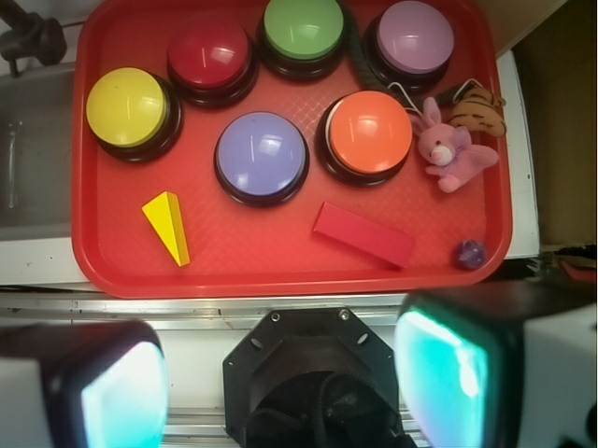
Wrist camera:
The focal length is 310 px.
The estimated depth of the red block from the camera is 26.1 centimetres.
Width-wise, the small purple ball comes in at 2.8 centimetres.
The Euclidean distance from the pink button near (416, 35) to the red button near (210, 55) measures 17.7 centimetres.
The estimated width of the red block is 2.7 centimetres.
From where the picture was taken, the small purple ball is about 25.9 centimetres away.
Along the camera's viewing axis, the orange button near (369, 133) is 24.5 centimetres out.
